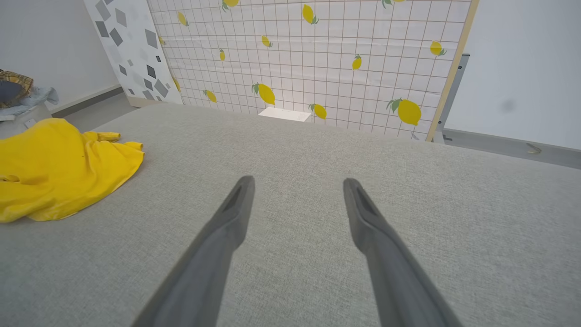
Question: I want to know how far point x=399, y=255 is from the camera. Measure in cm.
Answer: 6.7 cm

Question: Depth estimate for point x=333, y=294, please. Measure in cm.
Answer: 17.6 cm

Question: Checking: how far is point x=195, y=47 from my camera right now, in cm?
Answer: 102.9 cm

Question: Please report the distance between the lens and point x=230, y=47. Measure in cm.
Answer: 95.4 cm

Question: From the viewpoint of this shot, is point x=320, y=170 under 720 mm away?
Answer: Yes

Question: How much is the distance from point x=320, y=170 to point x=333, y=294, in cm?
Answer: 15.3 cm

